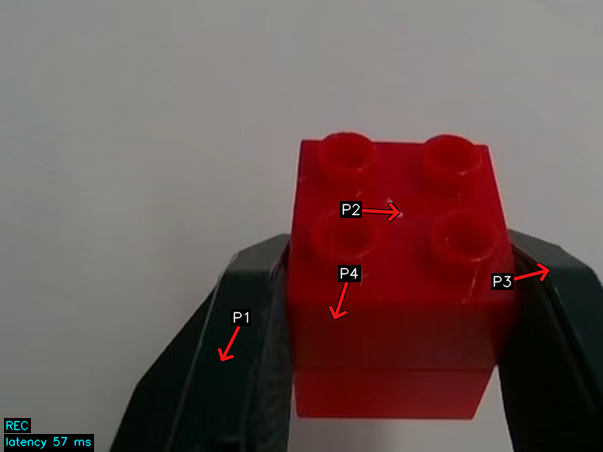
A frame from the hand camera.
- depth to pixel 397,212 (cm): 8
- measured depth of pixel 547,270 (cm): 7
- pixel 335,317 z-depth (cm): 8
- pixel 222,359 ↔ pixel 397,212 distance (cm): 3
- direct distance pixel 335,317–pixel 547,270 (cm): 3
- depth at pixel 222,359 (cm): 6
